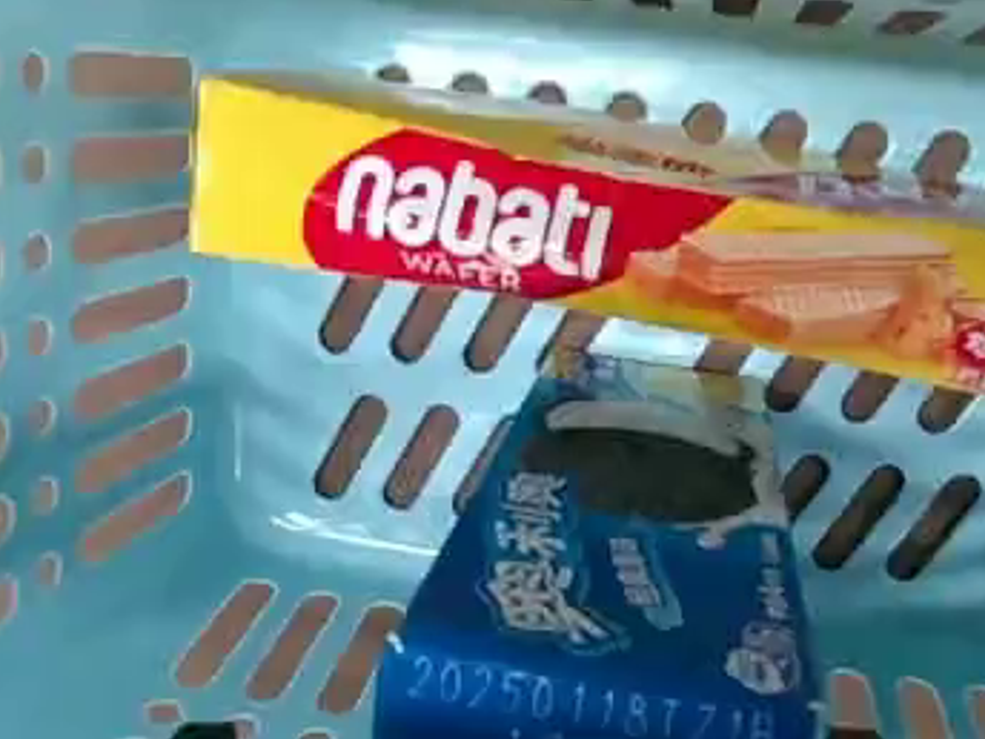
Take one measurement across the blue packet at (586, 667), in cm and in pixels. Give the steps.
Actual size ≈ 6.0 cm
Opposite edges: (398, 632), (817, 711)
Apparent size = √((817 − 398)² + (711 − 632)²) = 426 px
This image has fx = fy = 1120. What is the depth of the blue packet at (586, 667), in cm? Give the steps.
Distance from the camera = focal length × actual size / apparent size = 1120 × 6.0 / 426 = 15.8 cm
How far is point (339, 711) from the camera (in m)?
0.279
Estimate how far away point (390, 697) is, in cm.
15.6
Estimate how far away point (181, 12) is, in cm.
27.6
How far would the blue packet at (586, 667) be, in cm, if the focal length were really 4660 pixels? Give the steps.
Distance from the camera = focal length × actual size / apparent size = 4660 × 6.0 / 426 = 65.6 cm
